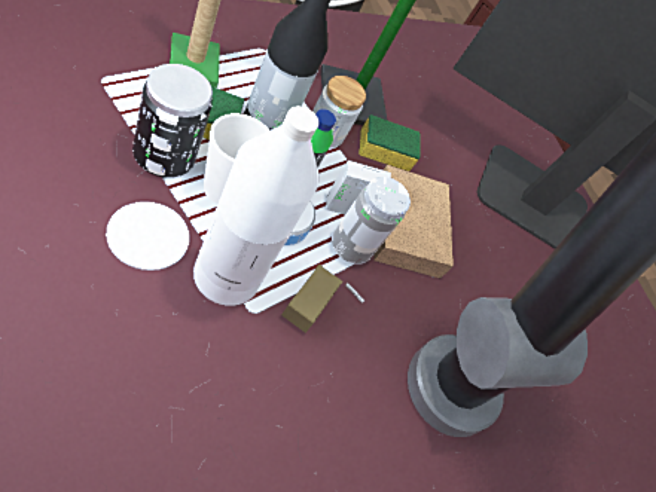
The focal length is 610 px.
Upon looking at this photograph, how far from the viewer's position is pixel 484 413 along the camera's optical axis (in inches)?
31.72

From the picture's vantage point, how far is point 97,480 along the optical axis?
644 mm

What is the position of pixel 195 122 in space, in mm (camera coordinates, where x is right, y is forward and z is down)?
(-165, 774, -155)

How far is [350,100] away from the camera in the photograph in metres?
0.922

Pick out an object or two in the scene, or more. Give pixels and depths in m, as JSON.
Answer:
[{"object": "jar", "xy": [171, 119], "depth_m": 0.759}, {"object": "bottle", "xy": [258, 210], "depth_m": 0.622}]

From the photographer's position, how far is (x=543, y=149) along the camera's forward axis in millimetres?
1222

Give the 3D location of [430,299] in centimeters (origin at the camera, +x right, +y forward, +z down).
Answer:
(15.5, 91.8, 8.1)

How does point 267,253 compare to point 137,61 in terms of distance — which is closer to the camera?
point 267,253

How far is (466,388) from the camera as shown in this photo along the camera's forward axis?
762 millimetres

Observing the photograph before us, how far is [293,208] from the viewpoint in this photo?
62.5cm

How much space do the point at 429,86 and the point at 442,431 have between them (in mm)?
681

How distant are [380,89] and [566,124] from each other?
33.1 cm

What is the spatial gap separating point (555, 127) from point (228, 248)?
61.0 cm

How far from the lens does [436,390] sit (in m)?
0.799

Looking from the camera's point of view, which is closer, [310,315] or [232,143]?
[310,315]

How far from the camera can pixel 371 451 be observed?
762mm

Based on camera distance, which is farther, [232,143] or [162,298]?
[232,143]

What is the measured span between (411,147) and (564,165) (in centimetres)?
26.1
